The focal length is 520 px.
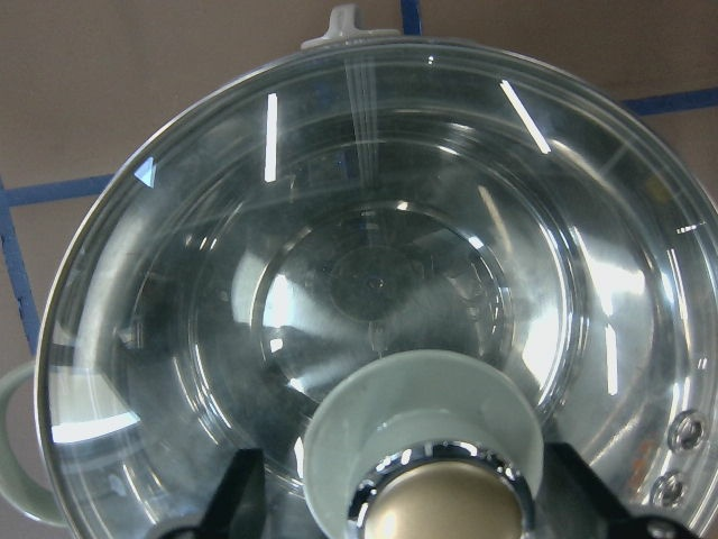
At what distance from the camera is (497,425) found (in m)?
0.14

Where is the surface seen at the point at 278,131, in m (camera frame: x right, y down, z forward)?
(-0.028, -0.044, 0.170)

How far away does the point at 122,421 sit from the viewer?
0.19 meters

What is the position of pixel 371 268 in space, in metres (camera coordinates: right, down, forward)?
(0.003, 0.001, 0.269)

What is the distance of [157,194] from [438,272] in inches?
5.95

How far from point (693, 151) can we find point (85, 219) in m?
0.31

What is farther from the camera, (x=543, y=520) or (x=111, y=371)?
(x=111, y=371)

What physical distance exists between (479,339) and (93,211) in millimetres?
195

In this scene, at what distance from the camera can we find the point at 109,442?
18.3cm

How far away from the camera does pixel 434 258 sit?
269mm

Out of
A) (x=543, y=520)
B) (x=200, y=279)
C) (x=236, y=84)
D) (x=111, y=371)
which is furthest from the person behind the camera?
(x=200, y=279)

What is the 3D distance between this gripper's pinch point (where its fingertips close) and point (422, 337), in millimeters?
121

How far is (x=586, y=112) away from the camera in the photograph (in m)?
0.16

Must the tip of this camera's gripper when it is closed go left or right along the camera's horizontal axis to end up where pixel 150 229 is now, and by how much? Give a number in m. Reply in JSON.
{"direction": "left", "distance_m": 0.081}

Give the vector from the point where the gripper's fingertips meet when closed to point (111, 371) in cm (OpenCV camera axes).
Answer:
(-10.0, -2.3, 2.1)

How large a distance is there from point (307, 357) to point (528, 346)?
0.12 metres

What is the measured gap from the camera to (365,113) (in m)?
0.17

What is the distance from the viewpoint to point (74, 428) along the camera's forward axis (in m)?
0.17

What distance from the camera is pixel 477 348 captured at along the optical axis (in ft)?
0.91

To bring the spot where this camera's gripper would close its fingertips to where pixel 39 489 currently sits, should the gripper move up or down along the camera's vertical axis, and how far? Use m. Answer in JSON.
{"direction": "down", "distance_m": 0.026}

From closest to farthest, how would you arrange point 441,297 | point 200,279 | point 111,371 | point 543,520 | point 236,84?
1. point 543,520
2. point 236,84
3. point 111,371
4. point 200,279
5. point 441,297

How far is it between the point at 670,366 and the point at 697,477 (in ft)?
0.13

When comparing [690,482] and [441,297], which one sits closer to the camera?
[690,482]

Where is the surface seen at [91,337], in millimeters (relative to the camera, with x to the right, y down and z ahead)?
(-90, 23, 170)

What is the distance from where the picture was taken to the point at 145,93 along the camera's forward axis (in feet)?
0.91

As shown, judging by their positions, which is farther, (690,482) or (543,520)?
(690,482)

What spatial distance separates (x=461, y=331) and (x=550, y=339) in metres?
0.04
